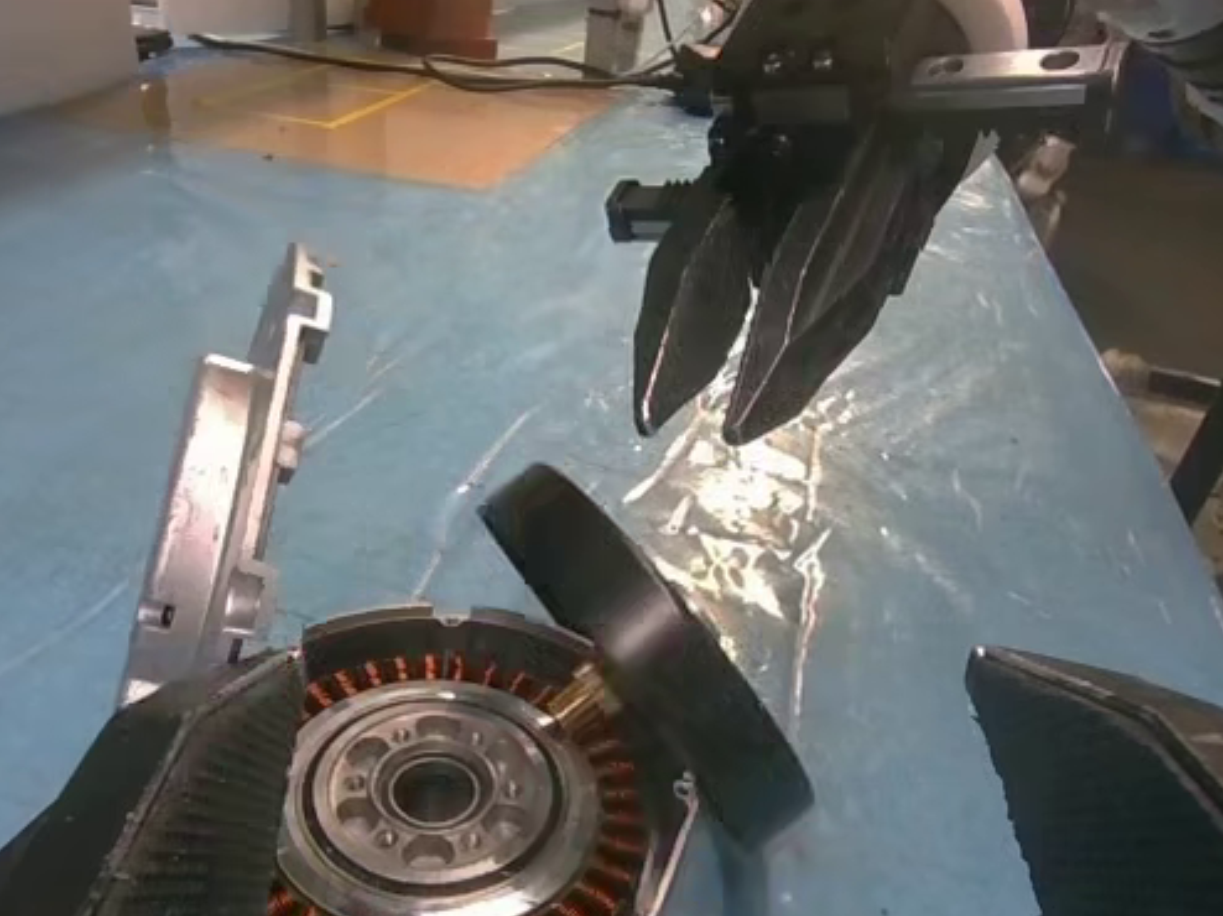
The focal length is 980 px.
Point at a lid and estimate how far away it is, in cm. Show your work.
Position in the image: (600, 585)
Opposite edges: (512, 478), (790, 820)
Size in the image = √((790 - 512)² + (820 - 478)²) = 441 px
Actual size ≈ 8.3 cm
Distance from the camera = focal length · actual size / size in the image = 980 · 8.3 / 441 = 18.4 cm
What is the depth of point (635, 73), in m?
0.930
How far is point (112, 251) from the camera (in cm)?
48.4
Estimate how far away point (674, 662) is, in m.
0.169
